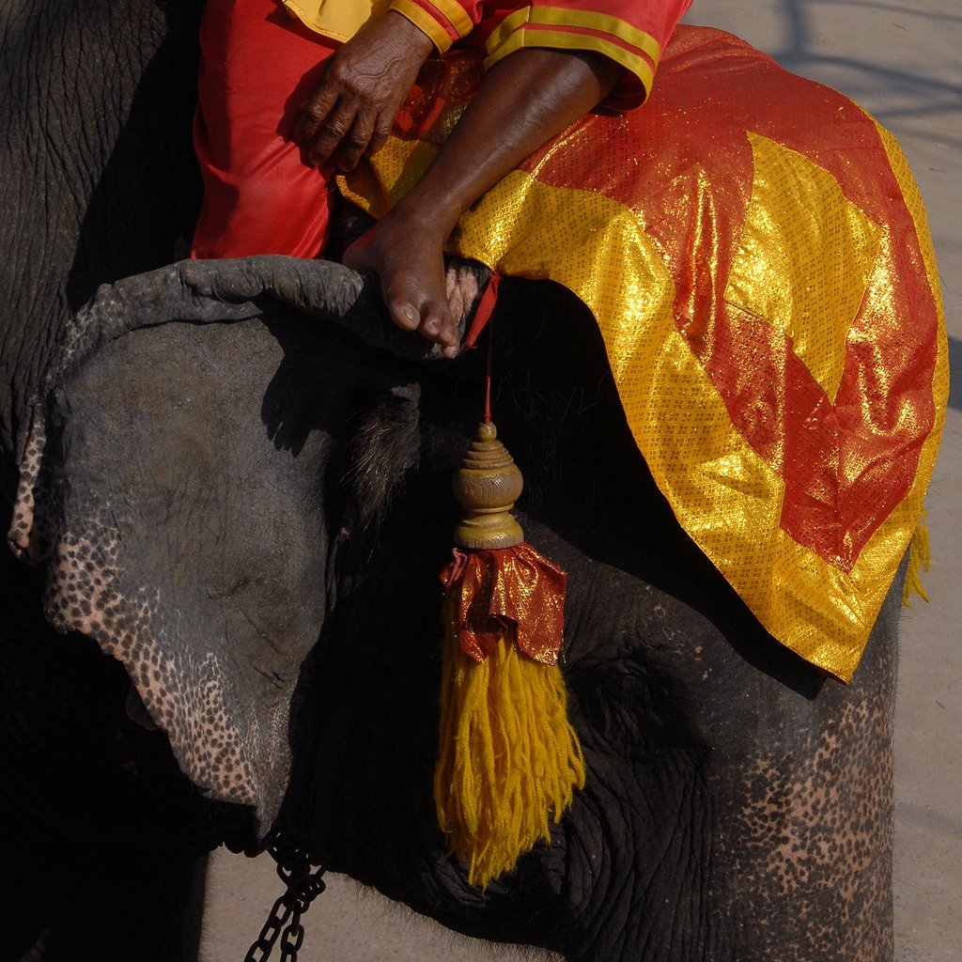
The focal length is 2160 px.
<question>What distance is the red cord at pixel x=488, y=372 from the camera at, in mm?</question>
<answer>2259</answer>
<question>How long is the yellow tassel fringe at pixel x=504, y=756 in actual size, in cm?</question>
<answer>26.3</answer>
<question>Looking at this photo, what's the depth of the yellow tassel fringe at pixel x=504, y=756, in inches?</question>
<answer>89.2</answer>
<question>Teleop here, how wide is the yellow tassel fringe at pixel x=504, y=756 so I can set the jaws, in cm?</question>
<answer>15.3</answer>
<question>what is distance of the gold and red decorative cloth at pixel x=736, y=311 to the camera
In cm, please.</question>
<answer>221.5</answer>
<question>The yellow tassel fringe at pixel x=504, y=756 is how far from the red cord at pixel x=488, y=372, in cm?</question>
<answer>40.3</answer>
